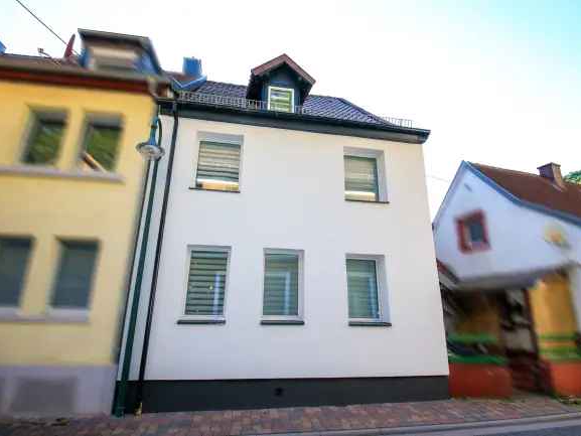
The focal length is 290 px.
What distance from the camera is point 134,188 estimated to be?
6.62 metres

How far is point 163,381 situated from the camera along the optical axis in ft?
18.6

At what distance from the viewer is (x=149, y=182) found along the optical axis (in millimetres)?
6752

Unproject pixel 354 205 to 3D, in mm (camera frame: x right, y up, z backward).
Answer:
(1614, 310, -7338)

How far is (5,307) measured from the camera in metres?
5.88

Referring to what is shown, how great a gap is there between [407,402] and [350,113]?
802cm

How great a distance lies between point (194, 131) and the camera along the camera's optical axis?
732 centimetres

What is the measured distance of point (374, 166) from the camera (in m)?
8.25

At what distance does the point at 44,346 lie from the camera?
560 centimetres

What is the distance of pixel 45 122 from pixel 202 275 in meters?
5.43

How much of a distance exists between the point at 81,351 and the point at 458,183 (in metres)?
14.6

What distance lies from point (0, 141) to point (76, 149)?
1.56 metres

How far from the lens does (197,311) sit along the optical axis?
6.24m

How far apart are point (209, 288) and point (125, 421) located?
263 centimetres

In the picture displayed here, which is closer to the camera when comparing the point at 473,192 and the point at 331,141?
the point at 331,141

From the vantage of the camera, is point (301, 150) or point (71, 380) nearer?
point (71, 380)

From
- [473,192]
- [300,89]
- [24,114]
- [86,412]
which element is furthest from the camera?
[473,192]

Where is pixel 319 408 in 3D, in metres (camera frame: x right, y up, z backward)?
(0.58, -3.77, -5.84)

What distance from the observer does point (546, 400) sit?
6.60 m

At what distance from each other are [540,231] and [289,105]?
893cm

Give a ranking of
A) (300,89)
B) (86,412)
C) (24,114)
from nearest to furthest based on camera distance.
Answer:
(86,412) → (24,114) → (300,89)

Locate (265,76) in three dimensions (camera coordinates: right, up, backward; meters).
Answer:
(-0.73, 4.13, -8.54)

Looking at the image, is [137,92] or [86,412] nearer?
[86,412]
